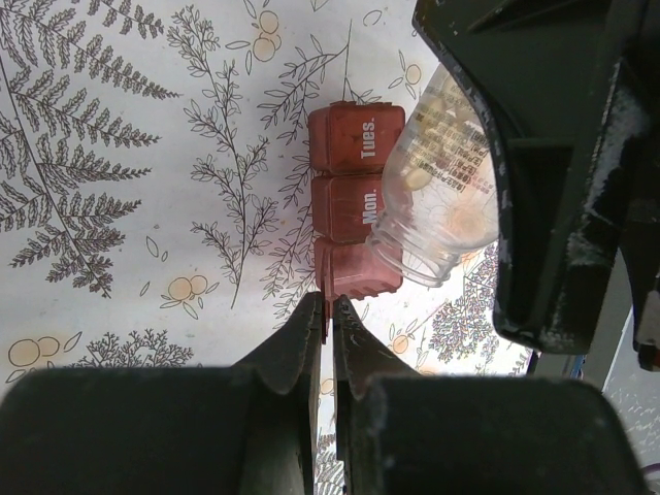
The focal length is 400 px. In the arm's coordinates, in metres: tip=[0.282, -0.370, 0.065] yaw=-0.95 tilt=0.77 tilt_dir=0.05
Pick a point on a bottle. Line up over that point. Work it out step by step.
Bottle: at (438, 217)
Spot straight below the gripper: (278, 268)
Offset right in the picture ≈ 0.029 m
Offset up in the picture ≈ 0.034 m
Picture right, in the arm's axes = (cos(yaw), sin(yaw)) = (cos(-0.95), sin(-0.95)) = (0.582, -0.813)
Picture up, in the arm's axes = (-sin(yaw), cos(yaw)) = (0.813, 0.582)
Move = offset right * picture right + offset up * picture up = 0.029 * (0.582, -0.813) + 0.034 * (0.813, 0.582) = (0.045, -0.004) m
New position = tip + move = (0.282, -0.370) + (0.045, -0.004) = (0.327, -0.374) m
Length of the move = sqrt(0.045^2 + (-0.004)^2) = 0.045 m
Lined up already (within 0.02 m)? 0.045 >= 0.02, so no
